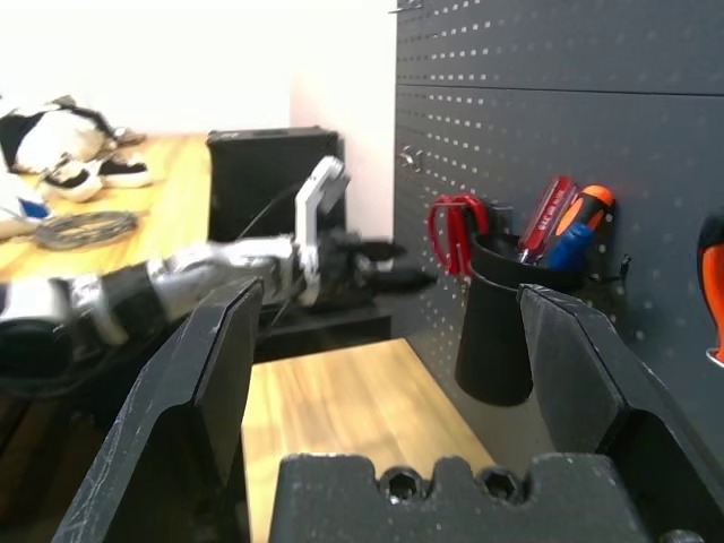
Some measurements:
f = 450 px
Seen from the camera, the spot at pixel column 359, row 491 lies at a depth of 5.6 centimeters.
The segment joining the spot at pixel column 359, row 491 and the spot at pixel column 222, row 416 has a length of 4.5 centimeters.
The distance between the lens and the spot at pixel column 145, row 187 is 139.6 centimeters.
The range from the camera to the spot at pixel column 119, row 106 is 201.5 centimeters.
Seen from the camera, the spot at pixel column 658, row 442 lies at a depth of 7.3 centimeters.
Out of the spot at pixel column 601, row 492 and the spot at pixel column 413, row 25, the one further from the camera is the spot at pixel column 413, row 25.
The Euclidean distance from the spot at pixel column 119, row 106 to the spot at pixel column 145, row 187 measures 88.7 centimeters.
